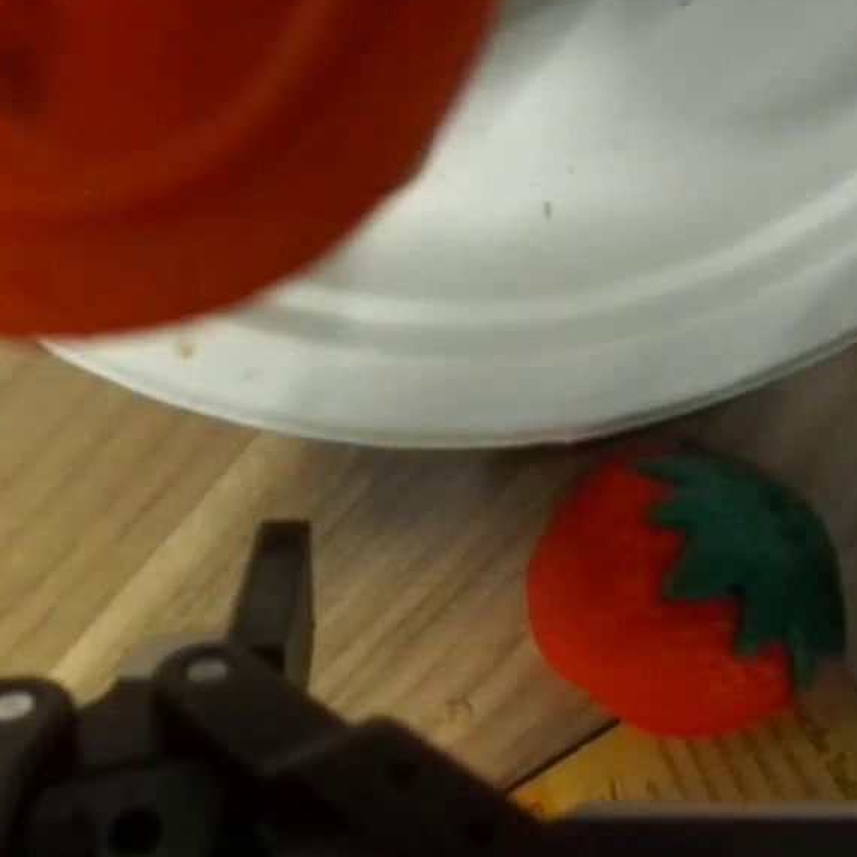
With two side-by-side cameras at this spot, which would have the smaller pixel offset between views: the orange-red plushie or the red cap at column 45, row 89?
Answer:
the orange-red plushie
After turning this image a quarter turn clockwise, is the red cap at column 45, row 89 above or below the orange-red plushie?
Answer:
above
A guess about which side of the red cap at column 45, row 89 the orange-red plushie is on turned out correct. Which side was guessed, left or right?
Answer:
right
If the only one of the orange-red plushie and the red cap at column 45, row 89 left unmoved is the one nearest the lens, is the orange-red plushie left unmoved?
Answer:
no
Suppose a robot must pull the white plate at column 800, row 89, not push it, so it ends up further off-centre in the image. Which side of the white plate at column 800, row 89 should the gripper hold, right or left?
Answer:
right
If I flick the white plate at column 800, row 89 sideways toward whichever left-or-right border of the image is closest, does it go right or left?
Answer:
right
